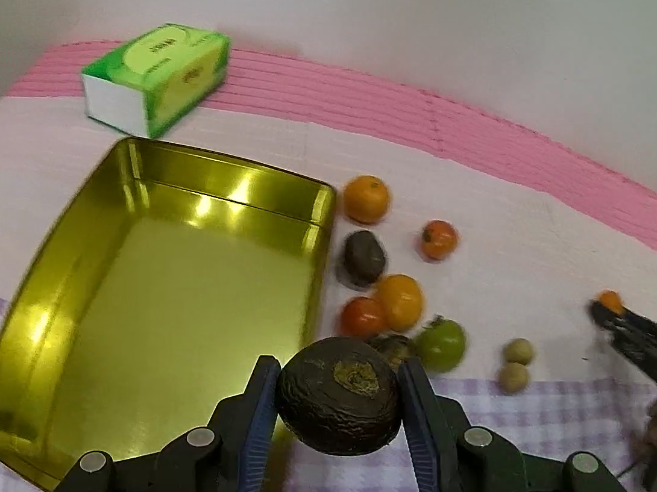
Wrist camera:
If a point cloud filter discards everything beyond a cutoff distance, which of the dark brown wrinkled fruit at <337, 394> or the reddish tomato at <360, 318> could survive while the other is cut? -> the dark brown wrinkled fruit
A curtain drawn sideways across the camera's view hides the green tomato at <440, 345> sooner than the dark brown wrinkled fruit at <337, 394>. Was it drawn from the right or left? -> right
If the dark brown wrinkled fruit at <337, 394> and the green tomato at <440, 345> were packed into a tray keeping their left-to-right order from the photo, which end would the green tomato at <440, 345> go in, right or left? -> right
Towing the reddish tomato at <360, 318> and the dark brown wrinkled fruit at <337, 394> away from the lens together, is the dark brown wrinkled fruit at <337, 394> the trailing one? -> yes
